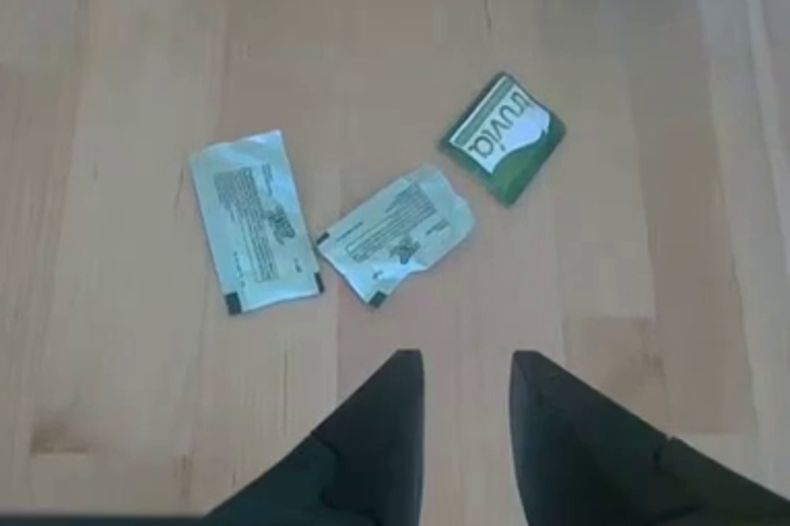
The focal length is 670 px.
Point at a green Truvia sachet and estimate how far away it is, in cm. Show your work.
Position in the image: (504, 135)
Edge pixels: (470, 108), (538, 168)
Span in pixels = sqrt((538 - 470)^2 + (168 - 108)^2) = 91 px
Actual span ≈ 3.8 cm
Distance from the camera = focal length * actual span / span in pixels = 670 * 3.8 / 91 = 28.0 cm
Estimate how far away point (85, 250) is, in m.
0.22
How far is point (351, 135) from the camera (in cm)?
26.2
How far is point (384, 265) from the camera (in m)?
0.25
